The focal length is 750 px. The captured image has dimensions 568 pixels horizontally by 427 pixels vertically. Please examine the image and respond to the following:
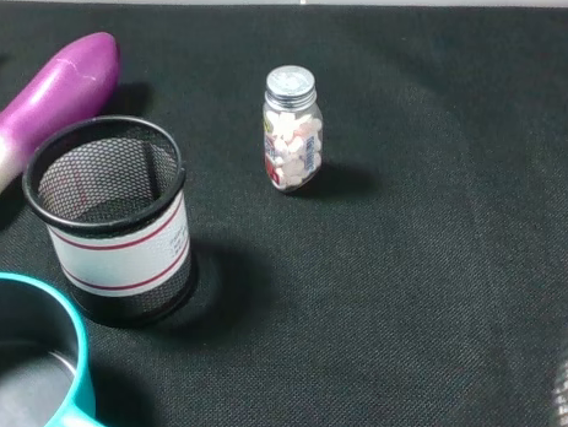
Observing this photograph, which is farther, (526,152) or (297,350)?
(526,152)

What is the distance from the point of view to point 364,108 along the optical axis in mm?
557

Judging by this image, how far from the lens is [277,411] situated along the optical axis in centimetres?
38.6

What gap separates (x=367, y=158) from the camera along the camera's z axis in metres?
0.518

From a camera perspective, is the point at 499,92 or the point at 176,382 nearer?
the point at 176,382

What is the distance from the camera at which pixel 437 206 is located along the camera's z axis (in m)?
0.486

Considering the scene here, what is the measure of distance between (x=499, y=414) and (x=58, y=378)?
0.227 metres

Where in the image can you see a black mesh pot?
(109, 217)

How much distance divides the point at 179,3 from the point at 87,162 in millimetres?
300

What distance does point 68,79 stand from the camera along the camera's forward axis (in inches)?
20.01

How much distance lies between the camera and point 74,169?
1.355 feet

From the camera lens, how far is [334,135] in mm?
535

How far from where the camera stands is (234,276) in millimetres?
442

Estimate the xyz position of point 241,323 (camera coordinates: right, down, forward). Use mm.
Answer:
(-24, 62, 420)

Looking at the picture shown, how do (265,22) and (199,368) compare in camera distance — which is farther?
(265,22)

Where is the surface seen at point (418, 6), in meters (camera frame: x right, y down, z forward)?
(0.117, -0.180, 0.655)

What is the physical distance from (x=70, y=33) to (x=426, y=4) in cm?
31.1

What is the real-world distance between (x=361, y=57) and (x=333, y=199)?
0.552ft
